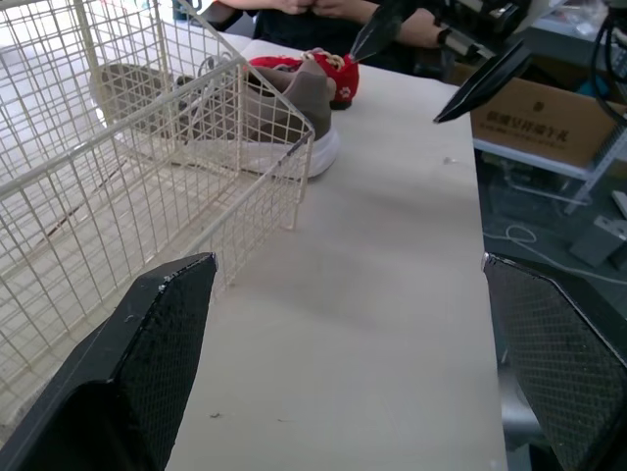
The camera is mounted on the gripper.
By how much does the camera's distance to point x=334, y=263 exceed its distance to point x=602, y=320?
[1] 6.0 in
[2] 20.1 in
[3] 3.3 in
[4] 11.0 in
4
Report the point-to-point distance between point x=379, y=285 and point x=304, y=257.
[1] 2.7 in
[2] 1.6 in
1
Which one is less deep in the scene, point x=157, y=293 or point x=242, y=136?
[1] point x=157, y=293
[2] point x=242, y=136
1
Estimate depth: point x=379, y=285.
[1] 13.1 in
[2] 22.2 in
1
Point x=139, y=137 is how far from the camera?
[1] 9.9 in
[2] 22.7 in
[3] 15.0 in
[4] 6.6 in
3
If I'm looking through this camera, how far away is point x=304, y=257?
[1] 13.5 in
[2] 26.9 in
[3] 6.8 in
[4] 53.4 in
1
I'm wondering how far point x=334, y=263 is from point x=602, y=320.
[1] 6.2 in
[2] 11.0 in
2
